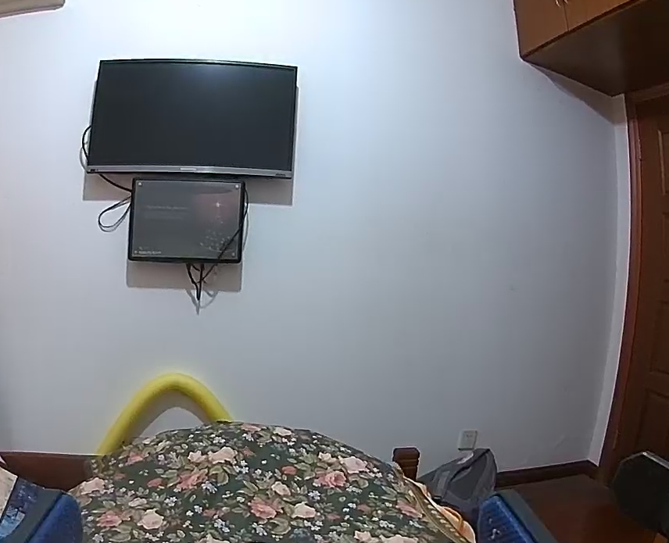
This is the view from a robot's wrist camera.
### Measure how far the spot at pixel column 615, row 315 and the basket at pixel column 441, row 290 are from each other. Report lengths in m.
Not in frame.

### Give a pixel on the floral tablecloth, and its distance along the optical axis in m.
column 360, row 503, 0.74 metres

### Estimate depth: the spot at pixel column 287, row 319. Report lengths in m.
Around 1.77 metres.

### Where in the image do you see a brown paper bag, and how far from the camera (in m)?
Brown paper bag not found.

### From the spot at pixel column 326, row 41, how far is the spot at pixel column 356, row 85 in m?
Around 0.22 metres.

